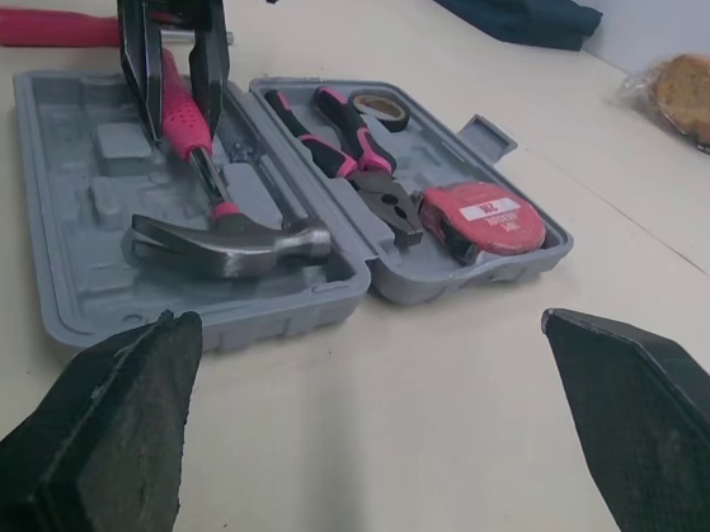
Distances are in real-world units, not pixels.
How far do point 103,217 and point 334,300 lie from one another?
99mm

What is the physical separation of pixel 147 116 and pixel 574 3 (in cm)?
72.1

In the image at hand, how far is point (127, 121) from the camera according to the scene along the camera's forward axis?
0.268 meters

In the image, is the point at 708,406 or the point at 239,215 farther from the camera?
the point at 239,215

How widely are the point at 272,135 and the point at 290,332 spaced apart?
0.129m

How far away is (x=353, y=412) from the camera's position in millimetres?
181

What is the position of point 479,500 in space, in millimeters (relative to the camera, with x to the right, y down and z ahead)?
(42, 79, 167)

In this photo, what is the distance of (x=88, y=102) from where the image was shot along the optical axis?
274mm

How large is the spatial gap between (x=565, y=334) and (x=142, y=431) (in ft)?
0.238

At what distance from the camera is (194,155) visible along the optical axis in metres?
0.229

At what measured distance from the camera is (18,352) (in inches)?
6.39

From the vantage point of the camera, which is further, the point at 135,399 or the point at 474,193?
the point at 474,193

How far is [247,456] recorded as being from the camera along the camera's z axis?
6.21 inches

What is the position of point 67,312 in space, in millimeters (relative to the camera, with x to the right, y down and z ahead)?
(-93, 15, 159)

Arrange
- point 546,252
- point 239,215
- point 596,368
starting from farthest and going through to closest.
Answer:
1. point 546,252
2. point 239,215
3. point 596,368

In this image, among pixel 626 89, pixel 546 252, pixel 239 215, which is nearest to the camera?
pixel 239 215

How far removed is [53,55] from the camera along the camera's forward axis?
328mm

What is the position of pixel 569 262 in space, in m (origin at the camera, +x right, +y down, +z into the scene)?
(0.125, -0.002, 0.295)

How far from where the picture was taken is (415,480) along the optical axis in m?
0.167

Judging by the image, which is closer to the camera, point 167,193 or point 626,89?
point 167,193

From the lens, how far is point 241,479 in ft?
0.499

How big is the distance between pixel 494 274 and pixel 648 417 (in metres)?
0.176

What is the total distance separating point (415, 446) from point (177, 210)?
0.143 meters
